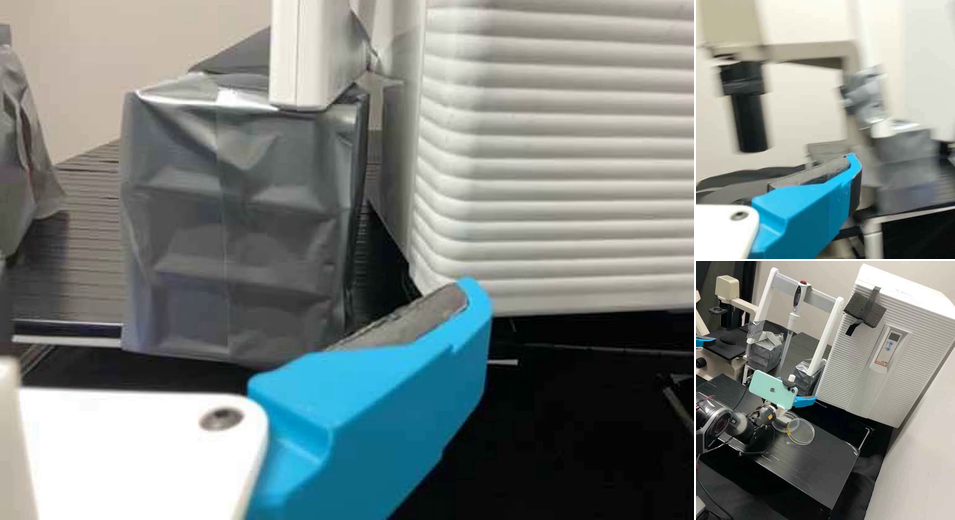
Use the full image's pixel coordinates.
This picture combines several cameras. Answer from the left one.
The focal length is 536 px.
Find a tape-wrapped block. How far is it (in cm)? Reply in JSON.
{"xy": [242, 223], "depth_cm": 20.8}
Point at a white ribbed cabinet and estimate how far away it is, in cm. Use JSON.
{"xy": [606, 113], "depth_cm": 18.0}
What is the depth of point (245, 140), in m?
0.196
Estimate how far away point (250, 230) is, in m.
0.209
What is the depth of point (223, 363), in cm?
24.3
